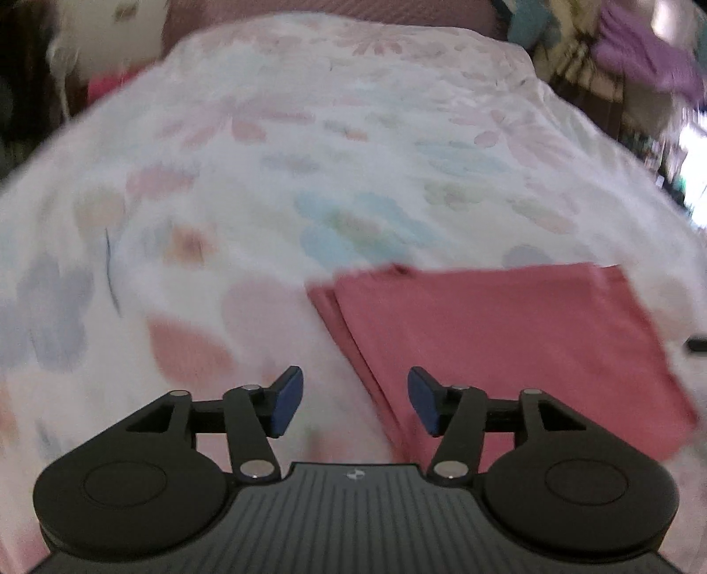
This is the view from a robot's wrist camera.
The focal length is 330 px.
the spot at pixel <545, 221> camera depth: 42.7 centimetres
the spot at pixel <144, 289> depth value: 27.8 centimetres
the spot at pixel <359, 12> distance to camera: 122.1 centimetres
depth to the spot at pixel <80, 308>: 25.3 centimetres
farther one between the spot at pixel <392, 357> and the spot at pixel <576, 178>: the spot at pixel <576, 178>
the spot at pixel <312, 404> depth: 22.6 centimetres
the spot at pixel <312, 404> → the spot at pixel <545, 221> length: 41.8 centimetres
